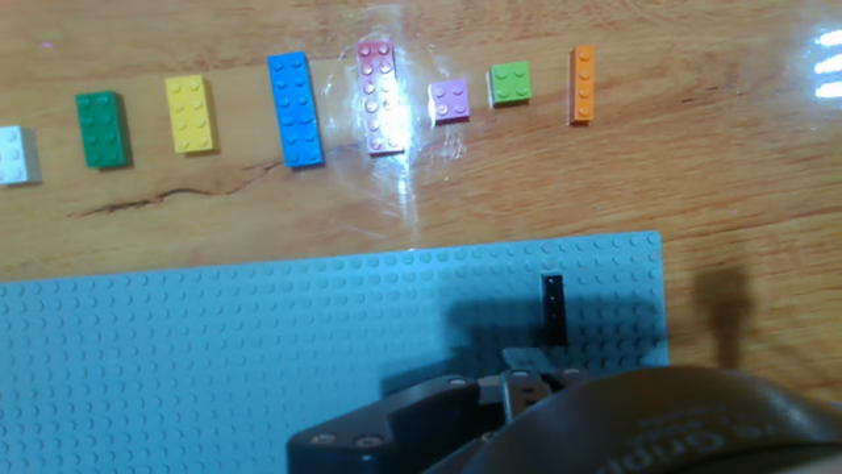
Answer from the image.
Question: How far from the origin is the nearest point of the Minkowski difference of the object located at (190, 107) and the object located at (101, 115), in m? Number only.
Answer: 0.020

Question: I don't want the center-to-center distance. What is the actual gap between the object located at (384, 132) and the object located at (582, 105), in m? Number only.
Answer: 0.074

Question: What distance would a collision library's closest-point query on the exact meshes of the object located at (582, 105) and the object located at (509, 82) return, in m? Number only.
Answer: 0.018

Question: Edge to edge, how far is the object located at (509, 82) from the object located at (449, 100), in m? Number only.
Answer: 0.011

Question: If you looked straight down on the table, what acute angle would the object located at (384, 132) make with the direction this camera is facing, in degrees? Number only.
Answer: 2

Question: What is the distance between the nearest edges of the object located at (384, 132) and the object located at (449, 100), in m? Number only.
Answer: 0.013

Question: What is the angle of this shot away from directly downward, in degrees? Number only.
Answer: 3

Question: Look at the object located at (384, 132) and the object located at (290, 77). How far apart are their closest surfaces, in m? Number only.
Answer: 0.020

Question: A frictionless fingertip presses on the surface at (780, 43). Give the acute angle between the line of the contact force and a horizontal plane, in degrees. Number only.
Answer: 90

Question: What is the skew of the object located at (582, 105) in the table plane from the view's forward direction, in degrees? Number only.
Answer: 3

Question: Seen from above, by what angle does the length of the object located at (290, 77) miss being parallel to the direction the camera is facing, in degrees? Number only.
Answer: 5

